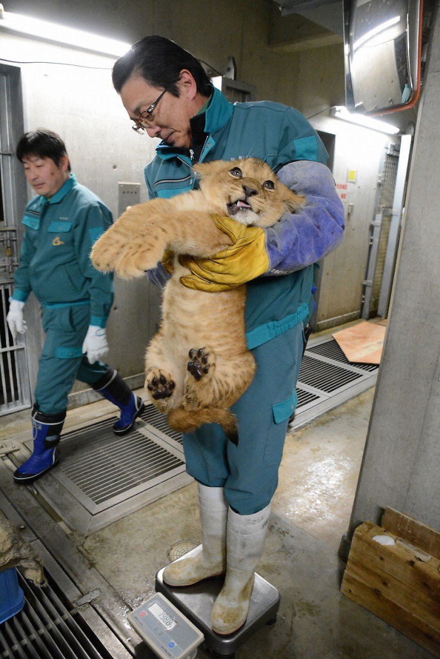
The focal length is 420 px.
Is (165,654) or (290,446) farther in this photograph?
(290,446)

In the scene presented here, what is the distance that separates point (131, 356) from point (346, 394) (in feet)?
7.24

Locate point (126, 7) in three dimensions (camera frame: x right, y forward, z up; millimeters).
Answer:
(-729, 3301, 2520)

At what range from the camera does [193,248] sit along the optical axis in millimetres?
1167

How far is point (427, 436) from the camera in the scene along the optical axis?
193cm

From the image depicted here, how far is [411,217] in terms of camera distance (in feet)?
6.01

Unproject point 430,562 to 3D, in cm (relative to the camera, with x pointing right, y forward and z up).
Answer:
(93, 185, -102)

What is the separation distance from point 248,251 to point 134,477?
2259 mm

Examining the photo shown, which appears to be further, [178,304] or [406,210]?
[406,210]

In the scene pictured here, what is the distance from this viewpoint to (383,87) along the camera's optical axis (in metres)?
1.68

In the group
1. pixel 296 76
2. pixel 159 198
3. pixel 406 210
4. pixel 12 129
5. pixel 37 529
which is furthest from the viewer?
pixel 296 76

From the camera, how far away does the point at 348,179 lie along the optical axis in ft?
19.1

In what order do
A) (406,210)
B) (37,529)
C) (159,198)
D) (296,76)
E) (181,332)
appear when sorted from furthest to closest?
(296,76)
(37,529)
(406,210)
(181,332)
(159,198)

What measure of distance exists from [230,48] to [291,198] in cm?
362

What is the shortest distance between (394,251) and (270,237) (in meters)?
6.17

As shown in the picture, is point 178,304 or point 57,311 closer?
point 178,304

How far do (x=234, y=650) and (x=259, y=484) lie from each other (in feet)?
2.37

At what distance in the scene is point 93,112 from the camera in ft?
11.1

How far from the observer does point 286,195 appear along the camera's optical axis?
4.41ft

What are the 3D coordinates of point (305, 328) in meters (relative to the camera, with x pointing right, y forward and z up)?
(0.52, 2.58, 0.00)

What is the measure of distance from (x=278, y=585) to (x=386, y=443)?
91 cm

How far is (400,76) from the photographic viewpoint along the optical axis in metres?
1.59

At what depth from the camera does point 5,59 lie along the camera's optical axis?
9.36 ft
